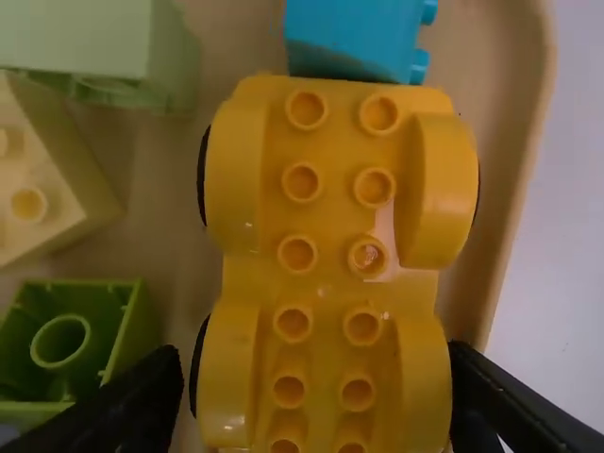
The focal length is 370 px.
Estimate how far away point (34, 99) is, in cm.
8.9
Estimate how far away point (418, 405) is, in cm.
7.2
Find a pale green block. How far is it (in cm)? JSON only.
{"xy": [75, 39], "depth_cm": 7.2}
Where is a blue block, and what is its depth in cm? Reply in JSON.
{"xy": [348, 39], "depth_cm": 7.5}
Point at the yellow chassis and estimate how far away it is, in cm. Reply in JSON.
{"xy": [330, 246], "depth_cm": 7.7}
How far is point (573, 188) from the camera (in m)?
0.107
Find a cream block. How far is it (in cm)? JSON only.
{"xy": [58, 180], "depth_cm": 8.4}
